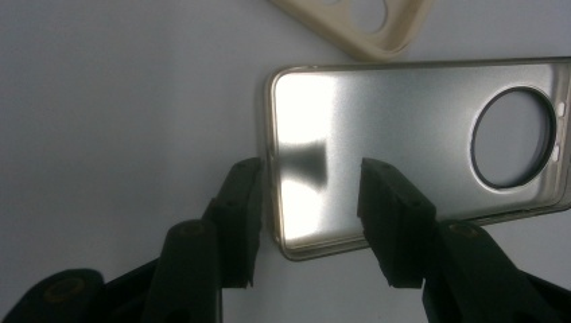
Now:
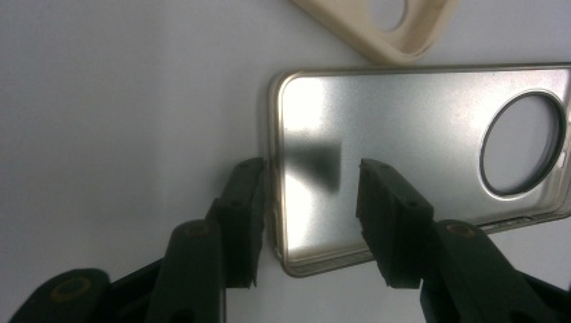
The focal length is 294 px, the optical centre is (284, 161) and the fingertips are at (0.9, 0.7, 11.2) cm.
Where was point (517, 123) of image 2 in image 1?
[506, 117]
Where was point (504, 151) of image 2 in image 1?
[495, 144]
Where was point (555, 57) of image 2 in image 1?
[537, 52]
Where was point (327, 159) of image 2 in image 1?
[321, 151]
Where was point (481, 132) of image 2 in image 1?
[469, 126]
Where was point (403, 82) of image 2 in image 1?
[389, 78]
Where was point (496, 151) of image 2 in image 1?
[487, 144]
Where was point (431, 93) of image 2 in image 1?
[417, 88]
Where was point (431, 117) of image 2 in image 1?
[419, 112]
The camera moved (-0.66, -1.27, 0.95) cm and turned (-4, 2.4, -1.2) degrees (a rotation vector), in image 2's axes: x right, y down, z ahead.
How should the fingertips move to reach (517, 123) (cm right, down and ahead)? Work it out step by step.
Same point in image 1: (506, 117)
Lens distortion: small
Corrected for the turn = (506, 117) rotated by (4, -2.4, 1.2) degrees = (491, 102)
Disparity in x = 491 - 517 = -26 px
Pixels from centre = 491 - 284 = 207 px
Depth = (focal length · move right - pixels from centre · move ahead) / disparity = (294 · (-0.66) - 207 · 0.95) / (-26) = (-194.04 - 196.65) / (-26) = -390.69 / (-26) = 15.0 cm
Right of the camera = (x - centre x) · depth / focal length = (517 - 284) · 15.0 / 294 = 11.9 cm
Down from the camera = (y - centre y) · depth / focal length = (123 - 161) · 15.0 / 294 = -1.9 cm
From the fingertips = (right, down, depth) - fingertips = (11.9, -1.9, 15.0) - (0.9, 0.7, 11.2) = (11.0, -2.6, 3.8) cm
Between the fingers? no
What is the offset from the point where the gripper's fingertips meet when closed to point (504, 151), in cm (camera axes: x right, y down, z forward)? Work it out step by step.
Same point in image 1: (495, 144)
Lens distortion: small
Corrected for the turn = (495, 144) rotated by (4, -2.4, 1.2) degrees = (479, 128)
Disparity in x = 479 - 504 = -25 px
Pixels from centre = 479 - 284 = 195 px
Depth = (focal length · move right - pixels from centre · move ahead) / disparity = (294 · (-0.66) - 195 · 0.95) / (-25) = (-194.04 - 185.25) / (-25) = -379.29 / (-25) = 15.2 cm
Right of the camera = (x - centre x) · depth / focal length = (504 - 284) · 15.2 / 294 = 11.4 cm
Down from the camera = (y - centre y) · depth / focal length = (151 - 161) · 15.2 / 294 = -0.5 cm
From the fingertips = (right, down, depth) - fingertips = (11.4, -0.5, 15.2) - (0.9, 0.7, 11.2) = (10.5, -1.2, 4.0) cm
Between the fingers? no
